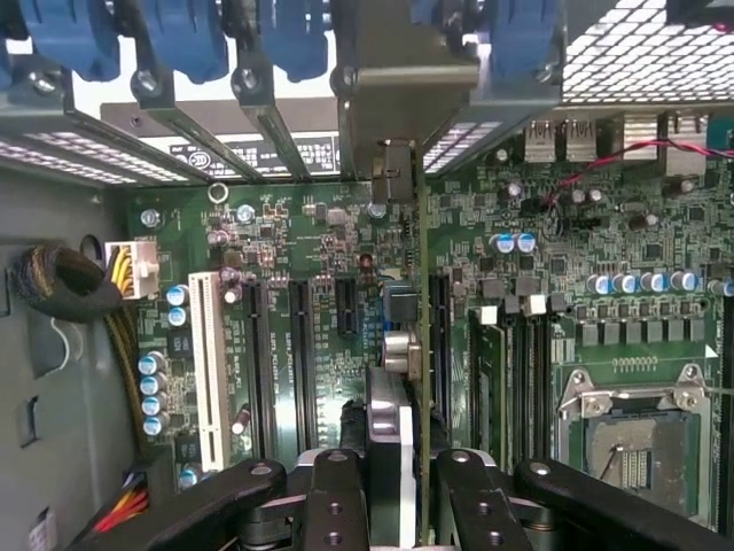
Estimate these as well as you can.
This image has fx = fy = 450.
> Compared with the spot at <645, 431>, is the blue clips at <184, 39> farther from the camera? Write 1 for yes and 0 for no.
0
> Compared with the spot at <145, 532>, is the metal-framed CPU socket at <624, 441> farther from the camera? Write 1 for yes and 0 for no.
1
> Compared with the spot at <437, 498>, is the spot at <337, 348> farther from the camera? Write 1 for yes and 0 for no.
1
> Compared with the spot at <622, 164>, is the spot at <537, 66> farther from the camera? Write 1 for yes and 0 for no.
0
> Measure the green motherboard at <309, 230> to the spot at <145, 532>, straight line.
0.142 m
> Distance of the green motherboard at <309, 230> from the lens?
0.202 m
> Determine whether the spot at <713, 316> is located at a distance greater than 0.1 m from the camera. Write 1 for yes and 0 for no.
1
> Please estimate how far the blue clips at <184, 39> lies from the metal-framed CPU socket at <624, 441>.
0.238 m
